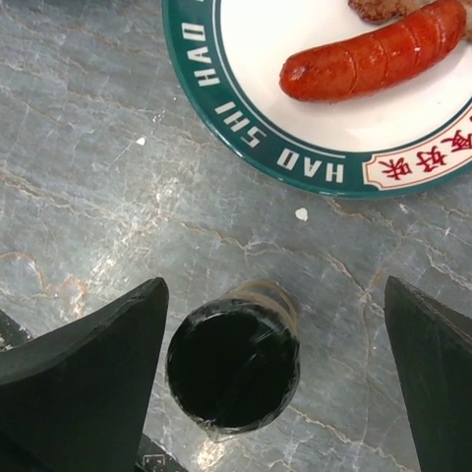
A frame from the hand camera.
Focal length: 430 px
If each half of the frame held a separate inventory, which half's inventory, left or right, would be missing the green-rimmed plate at (381, 145)?
Left
Starting from the centre of the picture, which direction leads toward the green-rimmed plate at (381, 145), left or right?
Right
